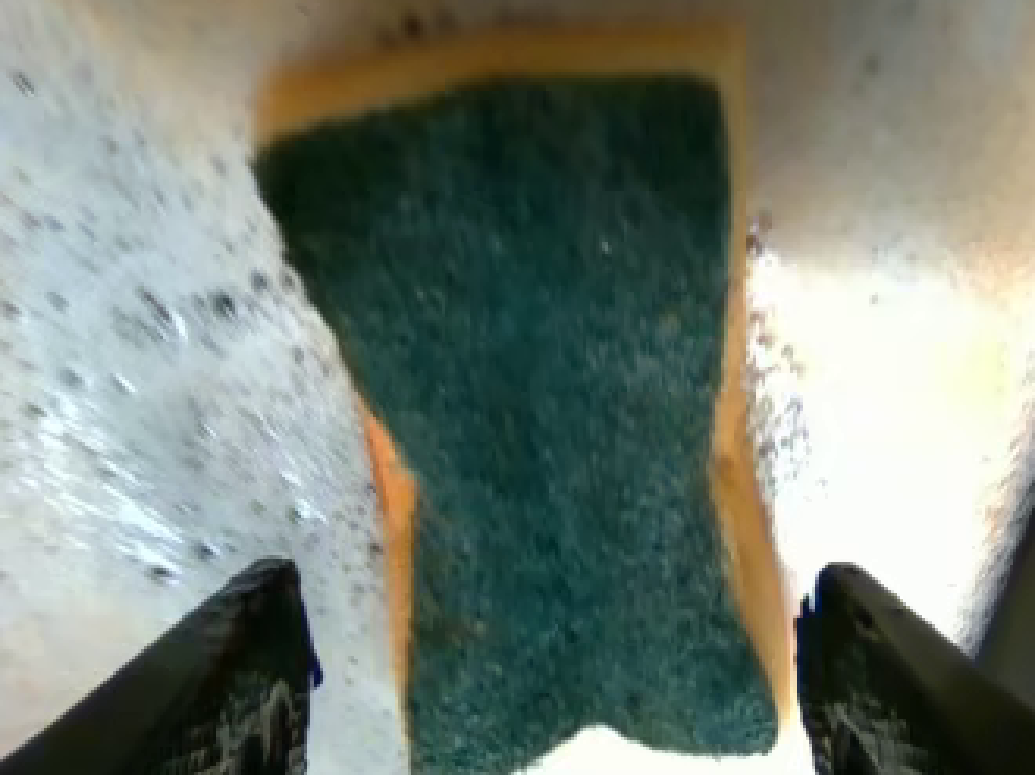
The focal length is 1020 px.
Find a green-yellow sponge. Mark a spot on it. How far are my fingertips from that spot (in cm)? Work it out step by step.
Where the fingertips would meet: at (542, 616), depth ≈ 9.5 cm
Green-yellow sponge: at (544, 428), depth ≈ 11.2 cm
Ahead = object depth − fingertip depth = 11.2 − 9.5 = 1.7 cm
Right of the fingertips ≈ 0.0 cm
Down from the fingertips ≈ -1.5 cm
Total distance = √(ahead² + right² + down²) = √(1.7² + 0.0² + (-1.5)²) = 2.3 cm
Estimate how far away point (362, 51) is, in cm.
12.1
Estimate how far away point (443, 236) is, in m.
0.106
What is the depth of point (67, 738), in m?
0.061
